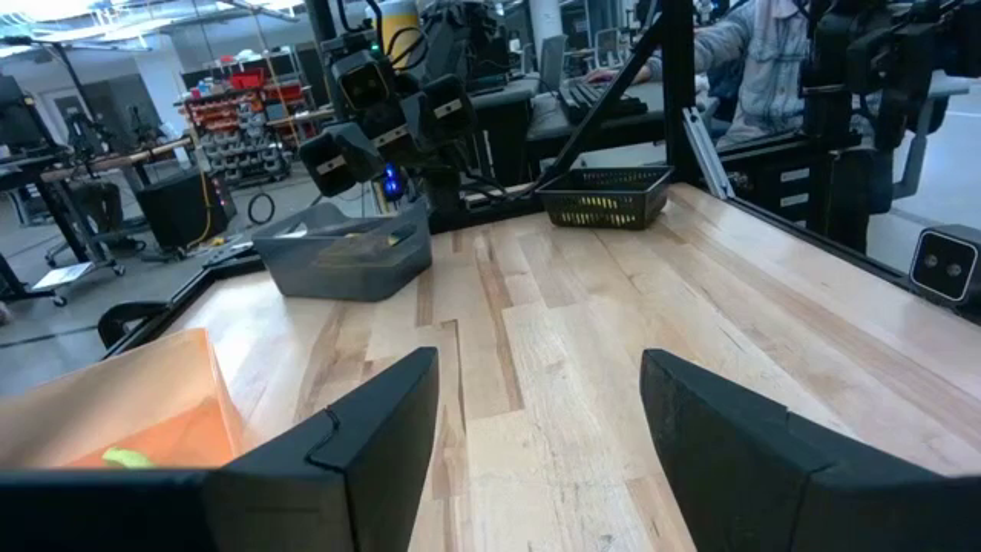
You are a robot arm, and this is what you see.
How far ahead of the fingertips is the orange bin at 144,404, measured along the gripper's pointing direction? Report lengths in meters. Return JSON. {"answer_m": 0.246}
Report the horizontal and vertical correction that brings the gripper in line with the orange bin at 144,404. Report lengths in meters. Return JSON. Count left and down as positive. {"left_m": 0.298, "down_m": 0.177}
